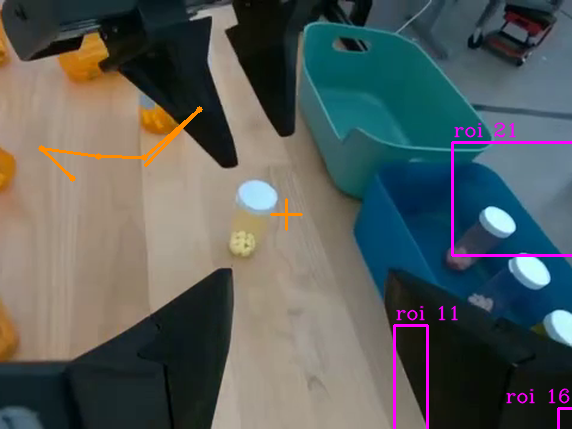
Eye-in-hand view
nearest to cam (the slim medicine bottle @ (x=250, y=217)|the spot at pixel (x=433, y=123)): the slim medicine bottle @ (x=250, y=217)
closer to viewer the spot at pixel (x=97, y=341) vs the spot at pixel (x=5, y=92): the spot at pixel (x=97, y=341)
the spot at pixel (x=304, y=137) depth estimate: 41.3 centimetres
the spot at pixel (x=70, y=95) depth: 36.0 centimetres
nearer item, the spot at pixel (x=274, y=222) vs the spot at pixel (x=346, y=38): the spot at pixel (x=274, y=222)
